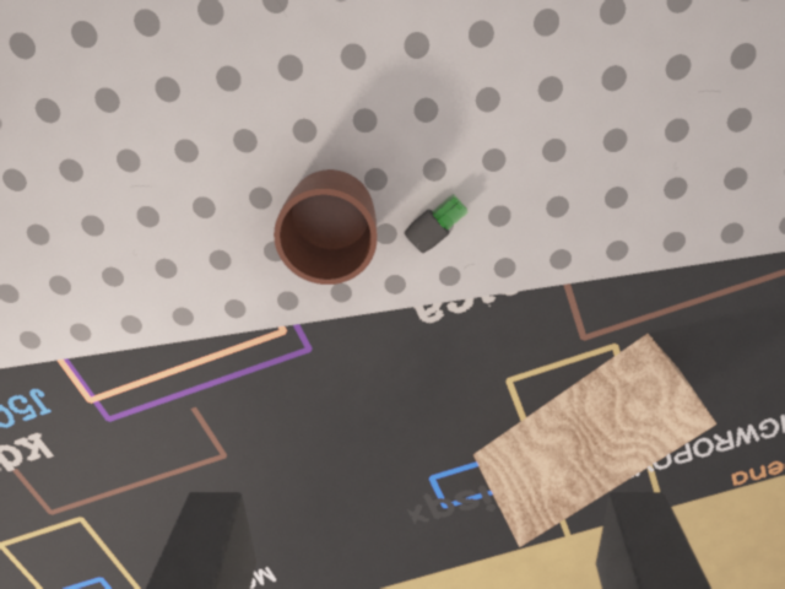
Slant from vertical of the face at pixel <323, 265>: 3 degrees
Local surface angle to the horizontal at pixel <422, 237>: 3 degrees
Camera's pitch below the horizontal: 63 degrees
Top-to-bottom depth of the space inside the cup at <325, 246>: 35 millimeters
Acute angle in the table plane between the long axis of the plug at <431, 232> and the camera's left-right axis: 43 degrees
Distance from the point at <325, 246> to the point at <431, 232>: 58 millimeters
